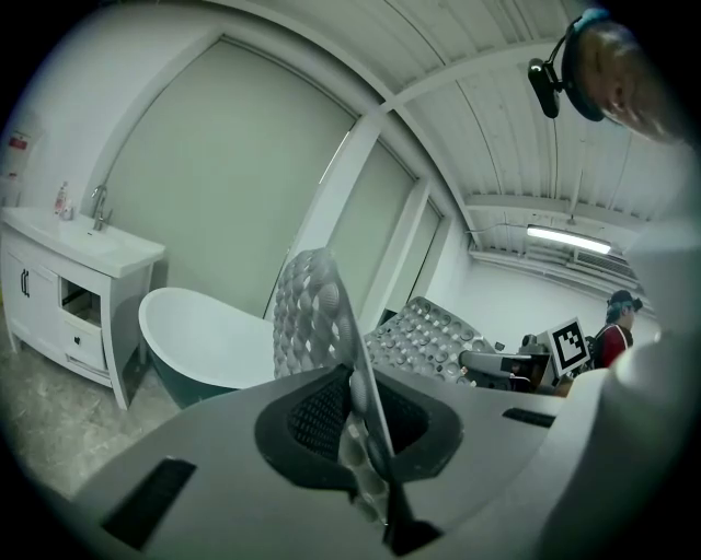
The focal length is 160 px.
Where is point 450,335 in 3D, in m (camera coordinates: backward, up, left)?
(-0.269, -0.099, -0.185)

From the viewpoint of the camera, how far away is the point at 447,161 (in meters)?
1.580

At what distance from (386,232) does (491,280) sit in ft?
8.967

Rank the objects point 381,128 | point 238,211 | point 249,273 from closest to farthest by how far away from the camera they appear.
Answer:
1. point 238,211
2. point 249,273
3. point 381,128

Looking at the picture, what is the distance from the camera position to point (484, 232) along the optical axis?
2592 mm

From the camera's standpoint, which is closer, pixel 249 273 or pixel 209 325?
pixel 209 325

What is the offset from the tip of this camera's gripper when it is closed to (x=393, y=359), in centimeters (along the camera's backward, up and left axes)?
(-18.8, -9.8, -7.7)

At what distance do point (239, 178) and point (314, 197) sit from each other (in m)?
0.583

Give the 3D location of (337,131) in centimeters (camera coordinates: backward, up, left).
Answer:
(-118.2, 134.7, 10.6)

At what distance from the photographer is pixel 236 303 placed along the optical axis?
112.0cm

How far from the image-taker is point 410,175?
1.801 metres

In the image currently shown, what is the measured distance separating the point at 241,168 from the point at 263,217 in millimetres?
387

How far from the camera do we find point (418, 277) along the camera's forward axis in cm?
243.7

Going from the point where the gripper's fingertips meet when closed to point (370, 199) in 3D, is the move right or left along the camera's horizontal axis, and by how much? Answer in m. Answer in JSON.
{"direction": "right", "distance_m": 0.207}

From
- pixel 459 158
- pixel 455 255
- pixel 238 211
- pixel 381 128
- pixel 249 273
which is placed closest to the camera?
pixel 238 211

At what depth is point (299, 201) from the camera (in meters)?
1.201

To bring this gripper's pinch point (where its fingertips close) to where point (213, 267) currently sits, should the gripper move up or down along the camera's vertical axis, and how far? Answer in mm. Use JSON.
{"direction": "up", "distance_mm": 152}

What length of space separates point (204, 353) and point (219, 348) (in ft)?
0.324

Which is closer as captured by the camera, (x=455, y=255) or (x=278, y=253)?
(x=278, y=253)

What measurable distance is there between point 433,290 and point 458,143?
1990 mm

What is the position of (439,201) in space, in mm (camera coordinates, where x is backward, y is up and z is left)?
(-2097, 1162, -1308)

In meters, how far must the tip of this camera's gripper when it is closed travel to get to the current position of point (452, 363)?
0.217

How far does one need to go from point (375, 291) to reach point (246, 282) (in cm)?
127.7

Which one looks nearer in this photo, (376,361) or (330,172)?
(376,361)

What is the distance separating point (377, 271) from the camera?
6.146ft

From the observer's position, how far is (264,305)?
125.4cm

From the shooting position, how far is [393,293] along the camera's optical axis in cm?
219.5
